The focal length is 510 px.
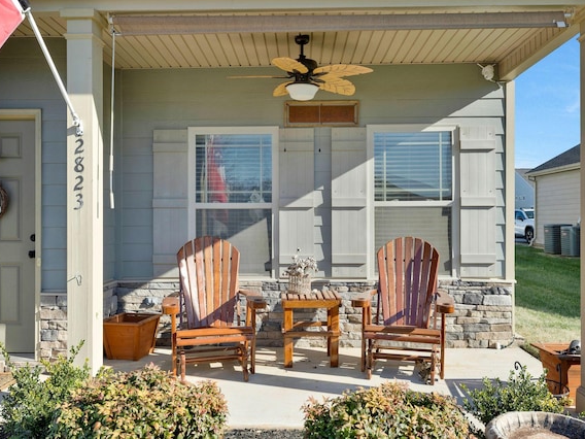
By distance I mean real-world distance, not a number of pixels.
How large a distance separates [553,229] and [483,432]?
12.2m

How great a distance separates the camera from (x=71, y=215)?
10.2 ft

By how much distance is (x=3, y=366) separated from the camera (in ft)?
13.1

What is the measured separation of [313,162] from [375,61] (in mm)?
1053

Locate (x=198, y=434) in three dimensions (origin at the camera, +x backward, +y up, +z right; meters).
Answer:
(-2.07, -0.87, -0.38)

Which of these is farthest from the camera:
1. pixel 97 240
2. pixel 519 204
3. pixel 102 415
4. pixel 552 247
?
pixel 519 204

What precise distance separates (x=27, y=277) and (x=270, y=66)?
2754 mm

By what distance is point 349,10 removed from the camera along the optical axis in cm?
314

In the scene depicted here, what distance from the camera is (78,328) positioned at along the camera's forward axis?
3.12m

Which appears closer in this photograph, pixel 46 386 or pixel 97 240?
pixel 46 386

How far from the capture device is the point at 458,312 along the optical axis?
4646 millimetres

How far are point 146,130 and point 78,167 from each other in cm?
173

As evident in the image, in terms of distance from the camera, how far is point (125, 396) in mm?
2094

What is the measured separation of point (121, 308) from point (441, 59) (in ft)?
12.0

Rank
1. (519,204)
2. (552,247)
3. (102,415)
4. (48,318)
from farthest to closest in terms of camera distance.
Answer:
(519,204) → (552,247) → (48,318) → (102,415)

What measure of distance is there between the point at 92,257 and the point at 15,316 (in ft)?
5.14

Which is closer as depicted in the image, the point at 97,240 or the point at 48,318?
the point at 97,240

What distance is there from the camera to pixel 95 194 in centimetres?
313

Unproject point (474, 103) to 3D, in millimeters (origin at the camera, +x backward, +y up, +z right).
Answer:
(-4635, 1056, 1657)

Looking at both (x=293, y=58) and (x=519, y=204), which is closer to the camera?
(x=293, y=58)

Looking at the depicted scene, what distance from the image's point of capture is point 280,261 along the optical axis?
15.4 ft

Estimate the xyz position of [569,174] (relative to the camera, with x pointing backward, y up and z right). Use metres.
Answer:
(-13.81, 1.22, 7.53)

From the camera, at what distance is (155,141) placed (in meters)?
4.72
